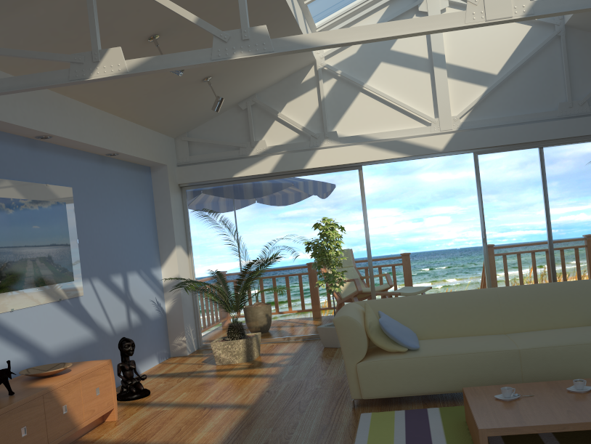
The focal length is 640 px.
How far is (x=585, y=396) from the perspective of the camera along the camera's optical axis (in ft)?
11.0

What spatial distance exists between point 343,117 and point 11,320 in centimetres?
436

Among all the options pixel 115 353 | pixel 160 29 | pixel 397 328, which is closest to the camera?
pixel 397 328

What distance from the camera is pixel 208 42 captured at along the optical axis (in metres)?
5.65

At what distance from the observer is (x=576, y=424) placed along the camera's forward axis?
295 cm

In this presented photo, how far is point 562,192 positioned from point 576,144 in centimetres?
55

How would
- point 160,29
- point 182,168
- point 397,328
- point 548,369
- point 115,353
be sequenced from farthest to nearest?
1. point 182,168
2. point 115,353
3. point 160,29
4. point 397,328
5. point 548,369

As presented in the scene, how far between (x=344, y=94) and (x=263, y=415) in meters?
4.24

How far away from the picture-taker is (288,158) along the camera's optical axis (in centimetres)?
754

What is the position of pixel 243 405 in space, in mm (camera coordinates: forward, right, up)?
(4843, -391, -1381)

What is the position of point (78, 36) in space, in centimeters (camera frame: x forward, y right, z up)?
(454, -150, 128)

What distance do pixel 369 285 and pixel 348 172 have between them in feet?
4.44

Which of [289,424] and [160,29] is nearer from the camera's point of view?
[289,424]

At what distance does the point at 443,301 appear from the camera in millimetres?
4963

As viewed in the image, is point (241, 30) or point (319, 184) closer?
point (241, 30)

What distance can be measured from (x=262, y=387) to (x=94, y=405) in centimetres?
140

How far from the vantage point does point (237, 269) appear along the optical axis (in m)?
7.76

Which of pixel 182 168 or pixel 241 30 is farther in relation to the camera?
pixel 182 168

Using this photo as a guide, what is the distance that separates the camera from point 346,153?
24.4 ft

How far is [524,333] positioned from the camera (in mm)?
4618

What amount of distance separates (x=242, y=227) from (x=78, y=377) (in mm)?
3631

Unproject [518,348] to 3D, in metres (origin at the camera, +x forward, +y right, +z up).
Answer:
(4.19, 1.47, -0.84)

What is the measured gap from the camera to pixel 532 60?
7.20 meters
